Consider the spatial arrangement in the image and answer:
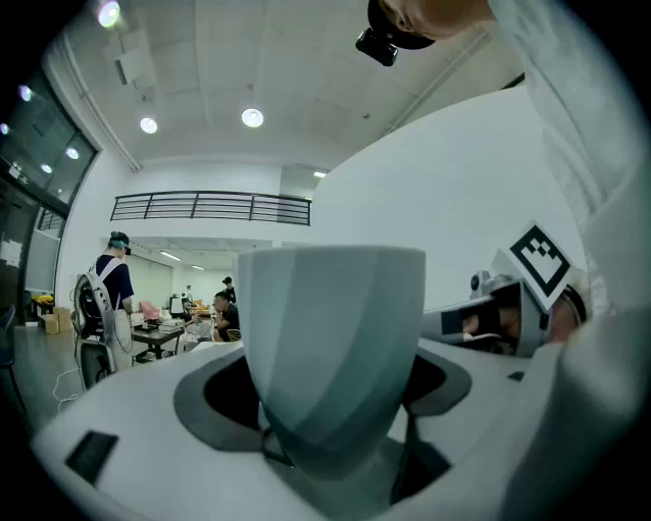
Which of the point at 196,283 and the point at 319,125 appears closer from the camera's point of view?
the point at 319,125

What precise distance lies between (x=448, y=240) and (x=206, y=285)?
8494 mm

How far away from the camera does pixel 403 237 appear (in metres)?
1.277

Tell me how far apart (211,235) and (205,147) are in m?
2.928

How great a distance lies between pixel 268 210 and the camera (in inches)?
148.76

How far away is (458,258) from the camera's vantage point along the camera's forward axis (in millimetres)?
828

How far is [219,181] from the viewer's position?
3483 millimetres

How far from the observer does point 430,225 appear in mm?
1037

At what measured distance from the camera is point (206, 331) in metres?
2.898

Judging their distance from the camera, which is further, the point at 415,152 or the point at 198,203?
the point at 198,203

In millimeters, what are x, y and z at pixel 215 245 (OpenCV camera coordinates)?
(-3072, -436, 3782)

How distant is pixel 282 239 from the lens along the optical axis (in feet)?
11.727

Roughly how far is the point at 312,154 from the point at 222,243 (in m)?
3.821

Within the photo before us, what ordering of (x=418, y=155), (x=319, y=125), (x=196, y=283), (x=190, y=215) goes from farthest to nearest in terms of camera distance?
(x=196, y=283), (x=319, y=125), (x=190, y=215), (x=418, y=155)

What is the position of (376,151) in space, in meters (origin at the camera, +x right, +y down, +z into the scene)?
(0.603, -1.313, 1.575)

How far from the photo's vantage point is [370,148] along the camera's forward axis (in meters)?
1.658

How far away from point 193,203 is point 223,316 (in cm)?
321.7

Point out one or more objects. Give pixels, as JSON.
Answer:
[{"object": "cup", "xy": [335, 335]}]
